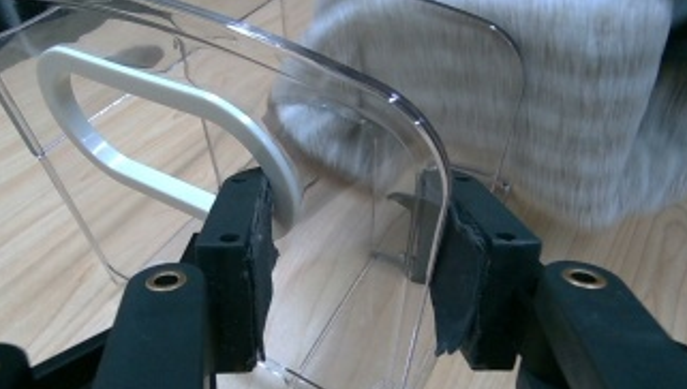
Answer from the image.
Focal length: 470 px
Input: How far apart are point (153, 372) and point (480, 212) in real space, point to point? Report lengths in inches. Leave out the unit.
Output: 2.5
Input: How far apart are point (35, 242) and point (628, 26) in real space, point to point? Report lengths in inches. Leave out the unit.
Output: 10.9
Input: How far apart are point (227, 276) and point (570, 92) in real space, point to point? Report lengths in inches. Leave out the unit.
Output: 5.0
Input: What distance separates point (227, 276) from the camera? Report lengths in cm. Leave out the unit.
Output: 7.8
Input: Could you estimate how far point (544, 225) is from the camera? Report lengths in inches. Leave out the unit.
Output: 9.7
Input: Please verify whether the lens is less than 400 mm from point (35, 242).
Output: Yes.
